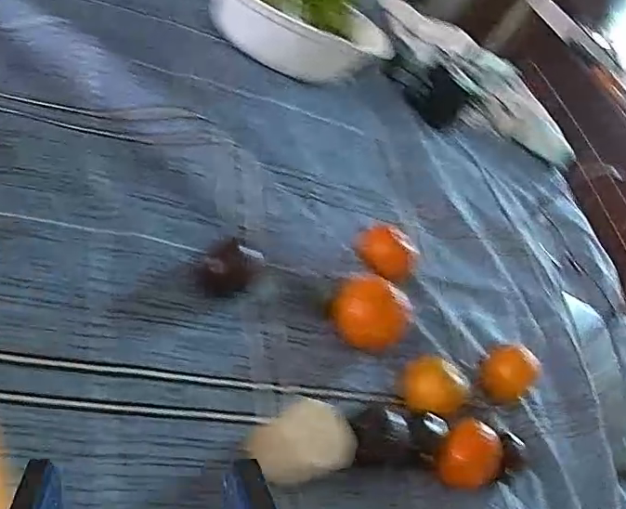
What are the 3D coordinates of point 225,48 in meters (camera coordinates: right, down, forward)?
(-0.058, -0.155, 0.408)

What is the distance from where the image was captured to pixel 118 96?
0.299m

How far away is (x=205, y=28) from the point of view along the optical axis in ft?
1.363

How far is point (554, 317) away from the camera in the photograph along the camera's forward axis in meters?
0.445

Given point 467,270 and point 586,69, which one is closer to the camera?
point 467,270

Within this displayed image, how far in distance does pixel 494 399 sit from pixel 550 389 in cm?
8.9

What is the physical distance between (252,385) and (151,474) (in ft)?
0.213

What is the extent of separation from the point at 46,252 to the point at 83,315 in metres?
0.033

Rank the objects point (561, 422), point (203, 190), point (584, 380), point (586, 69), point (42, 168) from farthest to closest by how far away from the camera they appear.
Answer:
point (586, 69) > point (584, 380) > point (561, 422) > point (203, 190) > point (42, 168)

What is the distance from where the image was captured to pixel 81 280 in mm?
222

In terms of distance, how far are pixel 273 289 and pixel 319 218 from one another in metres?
0.074

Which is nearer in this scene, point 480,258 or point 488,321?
point 488,321

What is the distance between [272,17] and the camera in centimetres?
37.0

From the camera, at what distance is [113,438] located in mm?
190

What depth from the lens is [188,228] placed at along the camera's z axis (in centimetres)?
27.7

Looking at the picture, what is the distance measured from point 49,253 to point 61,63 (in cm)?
13.9

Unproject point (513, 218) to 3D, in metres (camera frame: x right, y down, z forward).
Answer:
(0.189, -0.036, 0.511)

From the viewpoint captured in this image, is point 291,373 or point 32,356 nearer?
point 32,356

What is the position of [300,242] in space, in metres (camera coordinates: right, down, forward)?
(-0.007, -0.006, 0.304)

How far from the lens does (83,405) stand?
0.624 ft

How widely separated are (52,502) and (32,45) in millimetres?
291

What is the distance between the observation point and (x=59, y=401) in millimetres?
186

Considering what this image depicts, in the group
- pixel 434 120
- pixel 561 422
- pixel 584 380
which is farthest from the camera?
pixel 434 120
